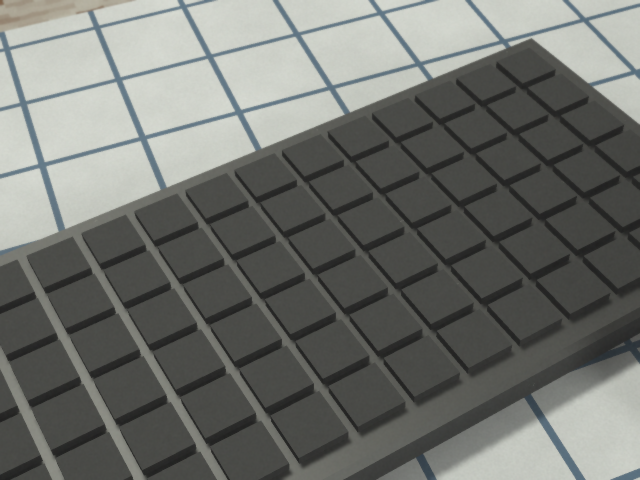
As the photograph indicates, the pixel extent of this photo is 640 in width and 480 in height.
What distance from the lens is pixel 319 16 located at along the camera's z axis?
1.468ft

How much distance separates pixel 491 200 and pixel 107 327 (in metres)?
0.133

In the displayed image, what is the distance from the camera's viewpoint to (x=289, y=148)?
0.365m

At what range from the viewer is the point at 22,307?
0.318 m

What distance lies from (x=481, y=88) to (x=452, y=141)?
3.2 cm

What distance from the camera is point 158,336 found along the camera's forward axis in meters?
0.309

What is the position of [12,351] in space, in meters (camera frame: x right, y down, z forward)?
(-0.092, 0.033, 0.307)

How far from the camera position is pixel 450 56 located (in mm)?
426

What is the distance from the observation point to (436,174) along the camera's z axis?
354 mm

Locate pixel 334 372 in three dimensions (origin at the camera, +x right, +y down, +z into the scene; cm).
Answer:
(0.4, 3.9, 29.9)

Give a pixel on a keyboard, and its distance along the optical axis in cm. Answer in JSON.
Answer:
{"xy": [332, 289], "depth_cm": 32.0}

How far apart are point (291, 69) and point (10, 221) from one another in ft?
0.427

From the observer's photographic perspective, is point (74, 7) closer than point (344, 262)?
No

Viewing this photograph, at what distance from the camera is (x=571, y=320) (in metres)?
0.313

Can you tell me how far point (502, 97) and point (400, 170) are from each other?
5.8 centimetres

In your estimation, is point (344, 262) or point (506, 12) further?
point (506, 12)

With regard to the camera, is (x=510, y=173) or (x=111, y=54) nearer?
(x=510, y=173)

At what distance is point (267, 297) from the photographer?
0.322m
